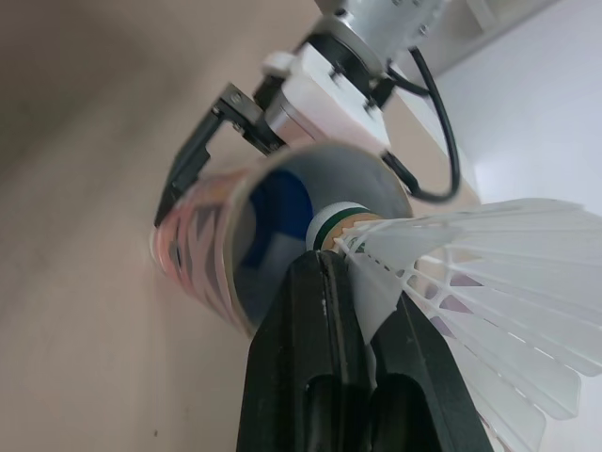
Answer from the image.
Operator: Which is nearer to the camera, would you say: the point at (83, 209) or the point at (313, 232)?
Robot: The point at (313, 232).
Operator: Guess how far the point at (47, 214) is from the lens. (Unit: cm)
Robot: 18.3 centimetres.
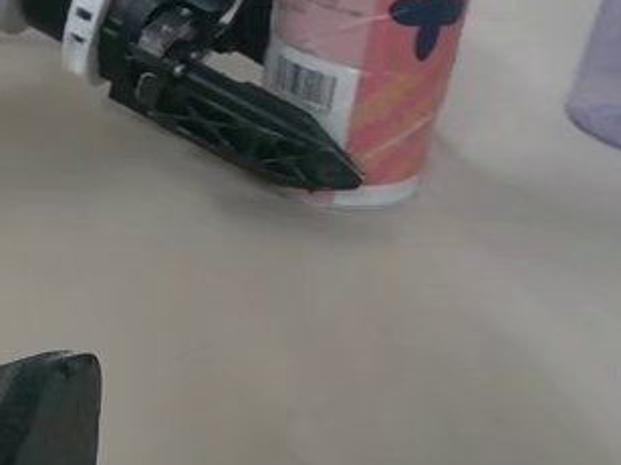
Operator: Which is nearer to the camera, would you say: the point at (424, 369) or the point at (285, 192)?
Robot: The point at (424, 369).
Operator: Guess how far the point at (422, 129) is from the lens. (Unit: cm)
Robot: 28.7 centimetres.
